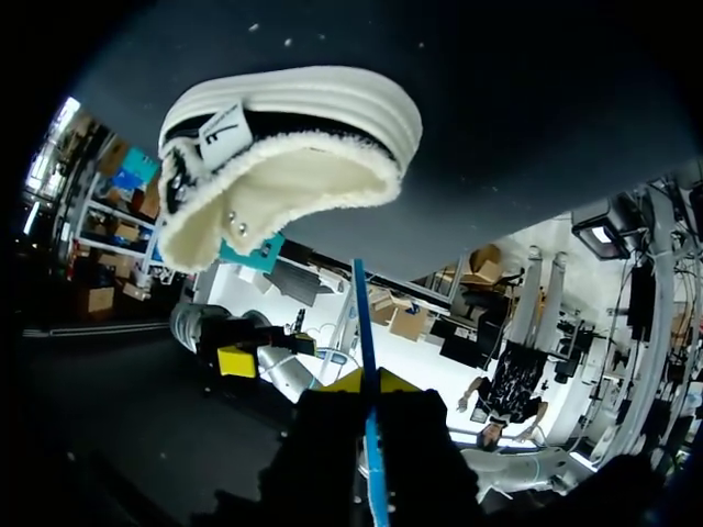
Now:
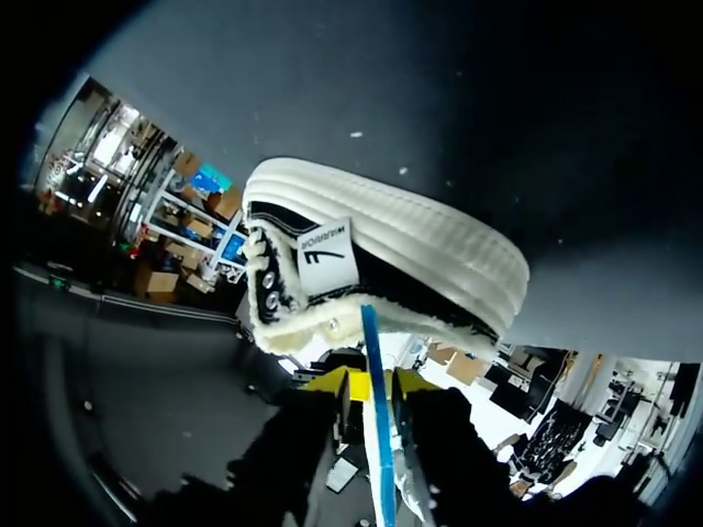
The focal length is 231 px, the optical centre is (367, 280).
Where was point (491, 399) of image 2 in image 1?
[441, 353]
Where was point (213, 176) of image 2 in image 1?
[135, 169]
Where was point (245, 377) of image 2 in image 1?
[198, 381]
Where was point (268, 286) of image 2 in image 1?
[177, 185]
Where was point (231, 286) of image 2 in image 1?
[165, 288]
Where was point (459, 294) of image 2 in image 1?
[343, 115]
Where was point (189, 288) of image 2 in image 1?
[126, 299]
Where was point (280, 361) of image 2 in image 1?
hidden
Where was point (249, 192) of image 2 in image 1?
[164, 127]
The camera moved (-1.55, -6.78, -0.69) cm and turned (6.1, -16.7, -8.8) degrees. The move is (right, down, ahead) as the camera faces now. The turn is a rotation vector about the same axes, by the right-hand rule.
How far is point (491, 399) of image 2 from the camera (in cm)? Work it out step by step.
In image 1: (441, 353)
Lens distortion: too large to triangulate
Depth ≈ 246.1 cm
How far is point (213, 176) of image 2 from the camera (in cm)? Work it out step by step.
In image 1: (135, 169)
Lens distortion: too large to triangulate
Depth ≈ 107.7 cm
